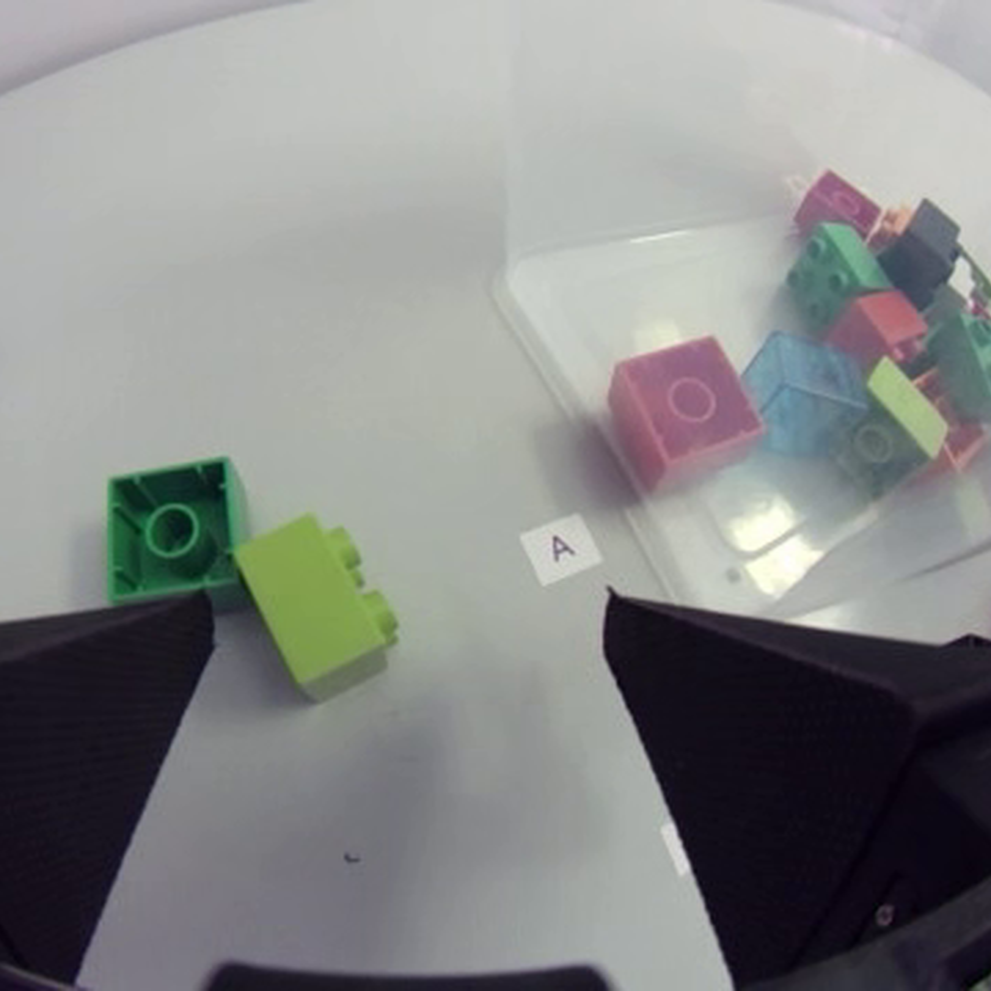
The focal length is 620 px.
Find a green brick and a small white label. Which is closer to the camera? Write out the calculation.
Green brick: at (331, 620), depth ~ 11.7 cm
Small white label: at (557, 546), depth ~ 15.7 cm
Compare the depths: 11.7 < 15.7
Closer to the camera: green brick
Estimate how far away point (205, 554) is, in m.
0.139
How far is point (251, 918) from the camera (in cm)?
11.1
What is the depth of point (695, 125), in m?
0.174
